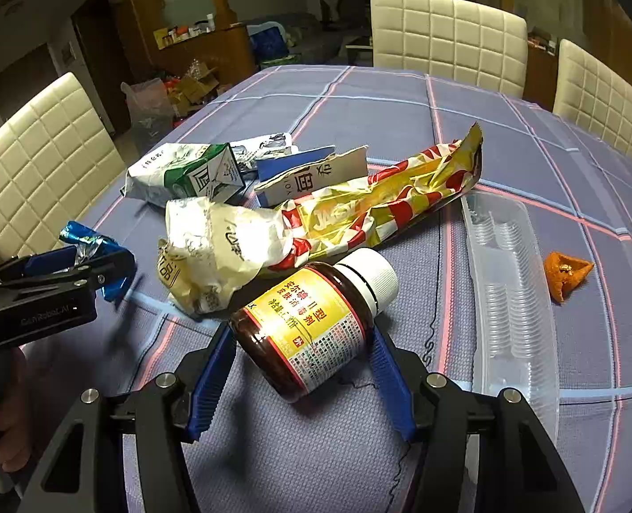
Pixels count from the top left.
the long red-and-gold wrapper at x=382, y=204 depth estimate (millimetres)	152
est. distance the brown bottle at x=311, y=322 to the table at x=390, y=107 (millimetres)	307
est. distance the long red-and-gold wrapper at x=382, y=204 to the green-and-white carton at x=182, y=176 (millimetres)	122
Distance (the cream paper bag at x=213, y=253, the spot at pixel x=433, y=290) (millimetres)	115
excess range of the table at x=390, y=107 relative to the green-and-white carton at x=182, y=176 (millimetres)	146
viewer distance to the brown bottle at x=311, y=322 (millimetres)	92
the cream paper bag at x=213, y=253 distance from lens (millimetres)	105
